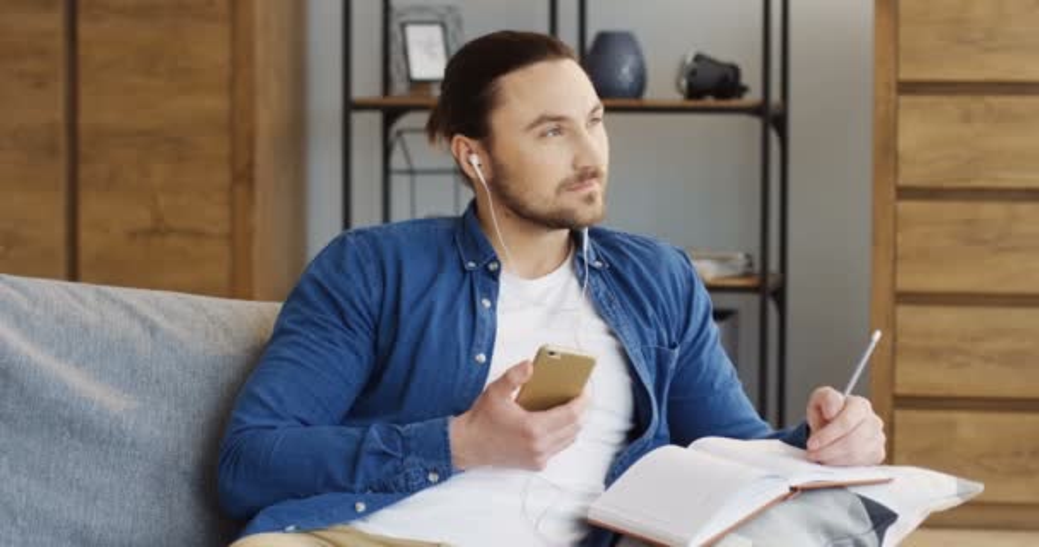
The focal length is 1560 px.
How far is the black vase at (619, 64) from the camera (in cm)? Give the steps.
Endpoints: (615, 30), (615, 99)
Actual span ≈ 17.6 cm
Span in the image = 99 − 30 = 69 px
Depth = focal length × actual span ÷ span in the image = 1560 × 17.6 ÷ 69 = 397.9 cm
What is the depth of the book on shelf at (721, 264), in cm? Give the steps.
Endpoints: (692, 264), (753, 264)
Actual span ≈ 15.6 cm
Span in the image = 753 − 692 = 61 px
Depth = focal length × actual span ÷ span in the image = 1560 × 15.6 ÷ 61 = 399.0 cm
